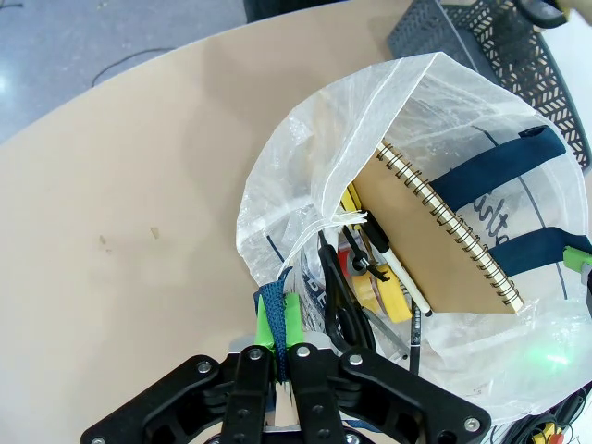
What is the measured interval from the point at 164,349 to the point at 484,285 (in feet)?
0.993

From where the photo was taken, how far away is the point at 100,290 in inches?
12.07

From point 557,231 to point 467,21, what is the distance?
42.0cm

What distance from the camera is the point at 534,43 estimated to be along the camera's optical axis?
14.09 inches

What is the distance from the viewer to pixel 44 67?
105.2 cm

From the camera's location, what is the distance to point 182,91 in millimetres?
341

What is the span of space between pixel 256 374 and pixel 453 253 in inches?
5.57

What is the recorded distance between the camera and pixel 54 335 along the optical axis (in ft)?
0.943

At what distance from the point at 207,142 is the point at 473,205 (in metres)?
0.268

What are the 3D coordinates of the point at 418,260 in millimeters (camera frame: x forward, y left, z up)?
(215, -83, -23)

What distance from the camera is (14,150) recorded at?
0.286 metres

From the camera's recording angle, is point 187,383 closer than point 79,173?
Yes

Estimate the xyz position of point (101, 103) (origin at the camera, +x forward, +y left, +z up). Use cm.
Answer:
(31.8, 22.0, 14.0)

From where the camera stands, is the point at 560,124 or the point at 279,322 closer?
the point at 279,322

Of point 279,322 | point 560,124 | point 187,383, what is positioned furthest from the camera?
point 560,124

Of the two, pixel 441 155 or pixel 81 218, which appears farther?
pixel 81 218

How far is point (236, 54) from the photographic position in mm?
359

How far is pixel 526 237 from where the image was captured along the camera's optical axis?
9.16 inches

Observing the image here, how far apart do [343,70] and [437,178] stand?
22.5 cm

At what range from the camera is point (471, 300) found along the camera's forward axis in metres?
0.196

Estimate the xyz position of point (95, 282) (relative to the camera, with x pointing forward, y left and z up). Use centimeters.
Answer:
(30.6, 21.0, -5.9)

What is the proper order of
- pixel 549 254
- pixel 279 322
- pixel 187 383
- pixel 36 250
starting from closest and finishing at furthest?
pixel 187 383
pixel 279 322
pixel 549 254
pixel 36 250

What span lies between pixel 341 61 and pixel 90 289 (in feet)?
1.309
